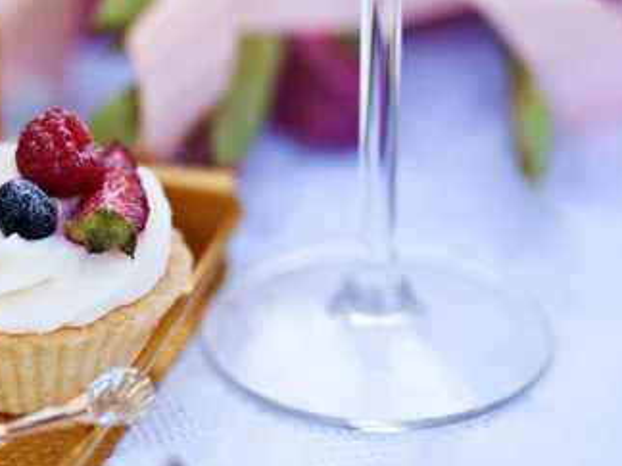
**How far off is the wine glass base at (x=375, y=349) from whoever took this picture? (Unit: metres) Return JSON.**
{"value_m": 0.467}

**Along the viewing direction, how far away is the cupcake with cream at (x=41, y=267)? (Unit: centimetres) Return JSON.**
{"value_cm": 43.4}

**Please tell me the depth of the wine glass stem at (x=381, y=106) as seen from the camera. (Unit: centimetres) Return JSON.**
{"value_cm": 46.1}

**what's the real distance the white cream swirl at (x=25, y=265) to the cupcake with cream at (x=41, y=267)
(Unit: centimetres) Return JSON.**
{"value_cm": 0.3}

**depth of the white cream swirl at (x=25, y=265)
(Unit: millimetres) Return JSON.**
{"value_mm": 435}

